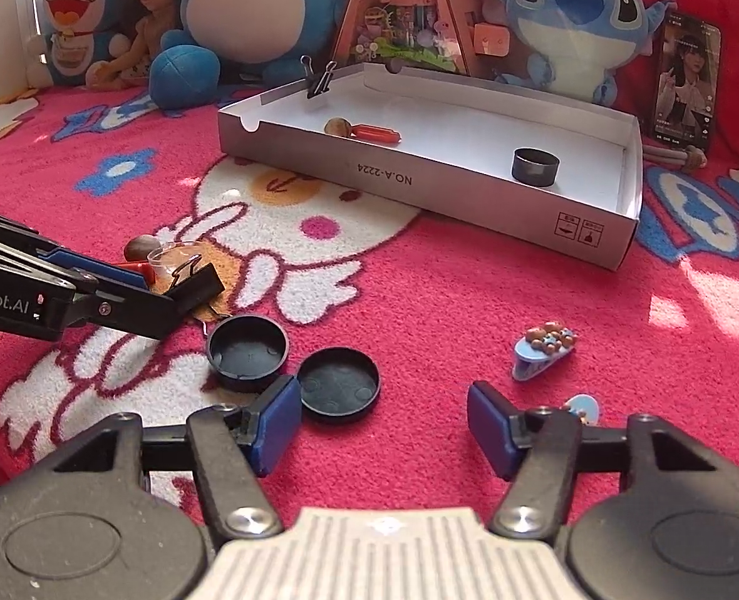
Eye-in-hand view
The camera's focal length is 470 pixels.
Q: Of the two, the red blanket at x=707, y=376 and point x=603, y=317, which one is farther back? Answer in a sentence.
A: It would be point x=603, y=317.
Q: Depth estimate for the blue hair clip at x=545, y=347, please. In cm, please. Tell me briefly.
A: About 18 cm.
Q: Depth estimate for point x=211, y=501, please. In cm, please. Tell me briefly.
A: 6 cm or so.
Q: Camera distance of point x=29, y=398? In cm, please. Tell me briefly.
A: Roughly 17 cm.
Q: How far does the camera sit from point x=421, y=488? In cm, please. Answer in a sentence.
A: The camera is 15 cm from point x=421, y=488.
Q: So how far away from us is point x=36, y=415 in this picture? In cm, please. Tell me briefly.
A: Looks like 16 cm.
